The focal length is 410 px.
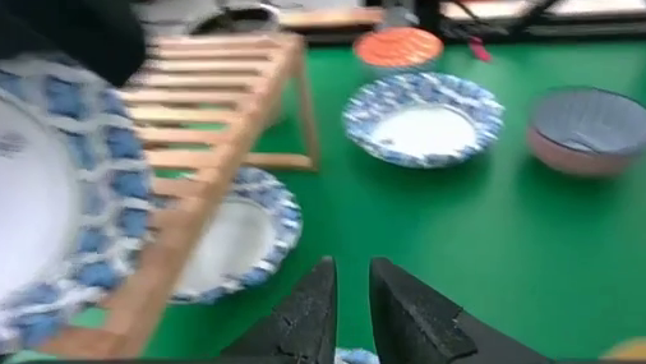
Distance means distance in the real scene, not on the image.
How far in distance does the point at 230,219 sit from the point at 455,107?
322mm

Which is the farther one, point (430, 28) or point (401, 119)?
point (430, 28)

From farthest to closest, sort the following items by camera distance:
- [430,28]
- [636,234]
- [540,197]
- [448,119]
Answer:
[430,28]
[448,119]
[540,197]
[636,234]

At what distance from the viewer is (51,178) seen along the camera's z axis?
0.695 ft

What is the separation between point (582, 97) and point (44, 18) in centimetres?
52.1

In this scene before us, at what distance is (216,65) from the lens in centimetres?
38.7

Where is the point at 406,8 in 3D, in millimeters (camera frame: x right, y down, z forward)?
(139, -289, 706)

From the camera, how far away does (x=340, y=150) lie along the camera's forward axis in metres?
0.546

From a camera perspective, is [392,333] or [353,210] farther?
[353,210]

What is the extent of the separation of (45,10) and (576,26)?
0.772 metres

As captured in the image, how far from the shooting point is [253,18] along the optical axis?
1.912ft

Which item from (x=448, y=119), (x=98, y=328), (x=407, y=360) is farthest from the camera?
(x=448, y=119)

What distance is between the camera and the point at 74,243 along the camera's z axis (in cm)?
21.1

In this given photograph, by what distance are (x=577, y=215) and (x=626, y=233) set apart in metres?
0.043

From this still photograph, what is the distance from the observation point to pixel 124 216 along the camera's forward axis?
227 mm

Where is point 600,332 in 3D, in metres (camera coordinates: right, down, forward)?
(0.221, 0.120, 0.325)

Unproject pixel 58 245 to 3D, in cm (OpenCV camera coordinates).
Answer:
(-13.6, 3.3, 20.7)

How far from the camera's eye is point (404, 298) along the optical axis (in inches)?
3.12

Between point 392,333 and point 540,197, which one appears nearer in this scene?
point 392,333

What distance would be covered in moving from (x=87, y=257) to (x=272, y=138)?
390mm

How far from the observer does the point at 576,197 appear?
17.09 inches

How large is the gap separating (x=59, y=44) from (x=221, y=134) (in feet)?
0.517

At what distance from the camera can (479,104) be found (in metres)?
0.520
